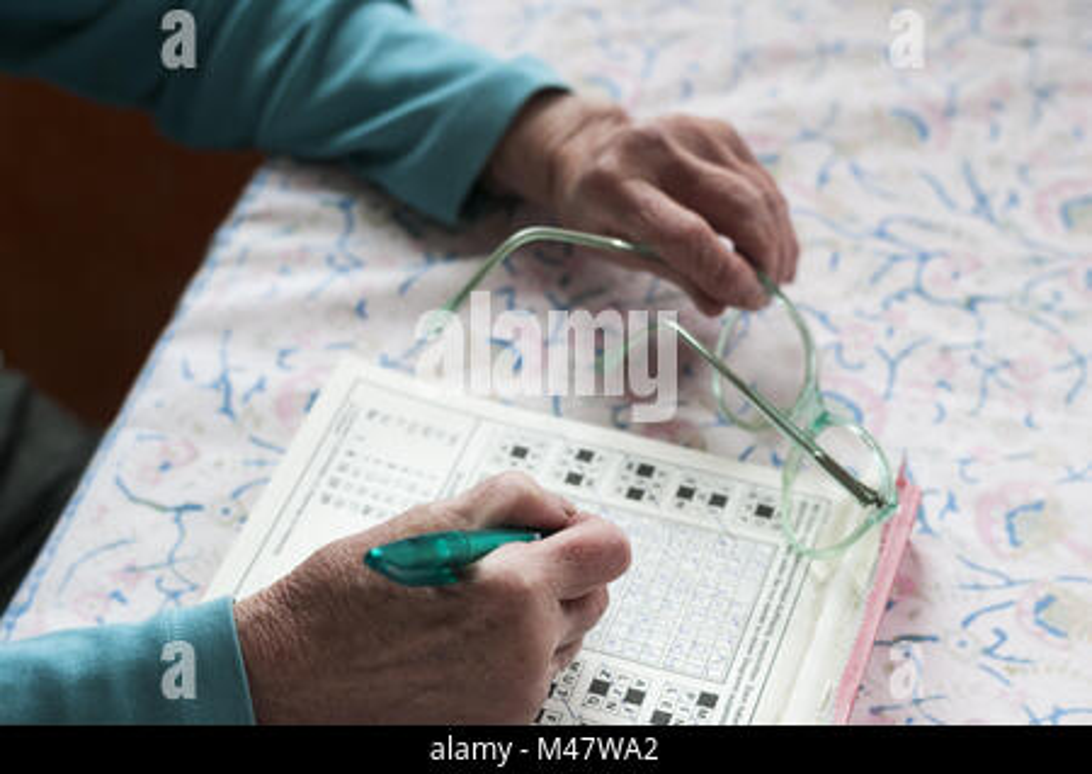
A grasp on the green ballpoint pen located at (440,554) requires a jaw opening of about 1.3 cm.
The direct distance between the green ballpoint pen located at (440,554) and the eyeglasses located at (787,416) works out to 14.1 cm.
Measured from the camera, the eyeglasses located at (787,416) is 61.4 cm away.
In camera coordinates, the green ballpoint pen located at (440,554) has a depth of 51.8 cm.
